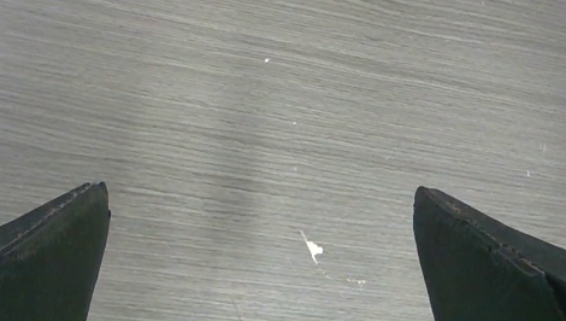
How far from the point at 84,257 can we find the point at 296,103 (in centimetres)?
23.2

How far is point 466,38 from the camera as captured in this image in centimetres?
37.4

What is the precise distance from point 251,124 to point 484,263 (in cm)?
24.7

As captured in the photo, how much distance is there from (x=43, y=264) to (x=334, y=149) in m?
0.26

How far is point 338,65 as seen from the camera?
1.162 ft

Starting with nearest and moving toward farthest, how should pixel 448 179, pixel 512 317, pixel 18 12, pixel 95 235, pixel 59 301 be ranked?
pixel 512 317 < pixel 59 301 < pixel 95 235 < pixel 18 12 < pixel 448 179

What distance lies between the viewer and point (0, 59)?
31.2 centimetres

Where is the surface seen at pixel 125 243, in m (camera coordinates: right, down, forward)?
(-0.097, 0.051, 0.321)

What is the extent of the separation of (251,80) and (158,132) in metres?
0.07

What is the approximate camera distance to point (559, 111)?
0.39m

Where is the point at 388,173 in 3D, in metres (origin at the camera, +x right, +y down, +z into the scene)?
(0.071, 0.008, 0.357)

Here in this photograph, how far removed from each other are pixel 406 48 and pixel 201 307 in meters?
0.22

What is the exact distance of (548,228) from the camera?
0.38 metres

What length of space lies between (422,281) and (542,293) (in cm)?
28.5

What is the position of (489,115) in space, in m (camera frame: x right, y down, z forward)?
(0.147, -0.033, 0.374)

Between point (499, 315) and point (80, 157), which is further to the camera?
point (80, 157)

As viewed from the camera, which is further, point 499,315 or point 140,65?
point 140,65

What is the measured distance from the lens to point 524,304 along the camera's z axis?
0.09 metres

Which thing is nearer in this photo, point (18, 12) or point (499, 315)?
point (499, 315)

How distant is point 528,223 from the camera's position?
374 millimetres

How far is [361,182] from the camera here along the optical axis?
0.35 m

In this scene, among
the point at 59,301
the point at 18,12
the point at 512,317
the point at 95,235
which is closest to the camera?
the point at 512,317

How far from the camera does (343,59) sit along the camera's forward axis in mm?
355
